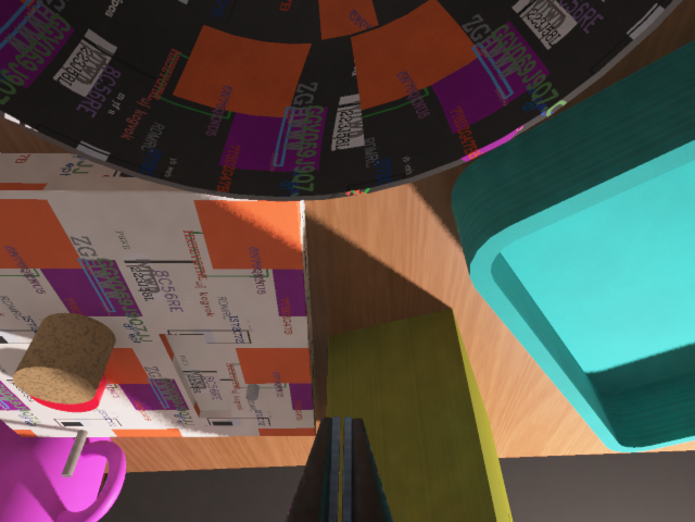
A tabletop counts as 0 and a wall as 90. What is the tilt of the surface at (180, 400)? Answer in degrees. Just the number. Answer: 0
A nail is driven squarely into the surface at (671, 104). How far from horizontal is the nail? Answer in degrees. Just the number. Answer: 0
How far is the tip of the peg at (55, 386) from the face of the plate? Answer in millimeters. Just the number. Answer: 26
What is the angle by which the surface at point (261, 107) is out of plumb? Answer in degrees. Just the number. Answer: 17
